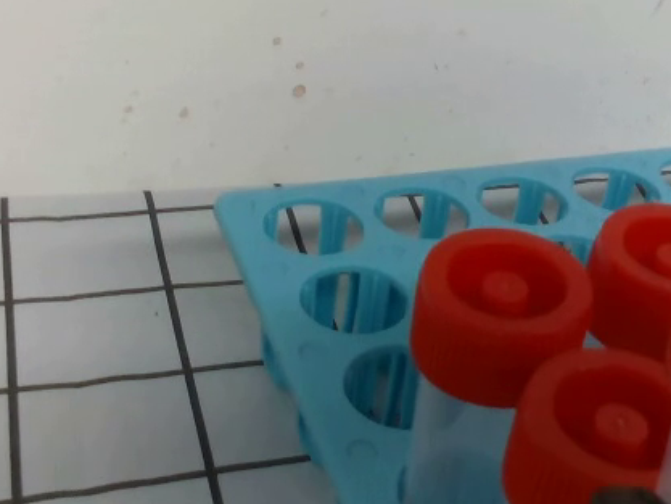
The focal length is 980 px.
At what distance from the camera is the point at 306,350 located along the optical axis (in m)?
0.24

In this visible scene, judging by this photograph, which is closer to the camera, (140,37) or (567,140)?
(140,37)

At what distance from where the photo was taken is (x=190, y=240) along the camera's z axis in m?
0.40

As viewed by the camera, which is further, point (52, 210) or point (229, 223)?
point (52, 210)

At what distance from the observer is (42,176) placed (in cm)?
40.2

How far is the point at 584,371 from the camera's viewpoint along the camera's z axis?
14.5 cm

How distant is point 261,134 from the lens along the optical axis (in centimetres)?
39.7

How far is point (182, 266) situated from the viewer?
1.254 ft

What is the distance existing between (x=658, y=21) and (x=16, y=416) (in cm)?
28.9

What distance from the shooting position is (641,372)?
0.473ft

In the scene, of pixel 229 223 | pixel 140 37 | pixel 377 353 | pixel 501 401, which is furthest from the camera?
pixel 140 37

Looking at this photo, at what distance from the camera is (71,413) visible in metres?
0.31

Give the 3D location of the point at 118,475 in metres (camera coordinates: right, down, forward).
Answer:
(-0.064, 0.067, 0.291)

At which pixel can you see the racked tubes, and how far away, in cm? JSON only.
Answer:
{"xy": [498, 356], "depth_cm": 15.9}

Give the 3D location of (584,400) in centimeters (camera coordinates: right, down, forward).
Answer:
(3.8, 2.2, 14.5)

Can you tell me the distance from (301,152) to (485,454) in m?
0.25

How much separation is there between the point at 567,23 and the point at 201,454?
22.5cm
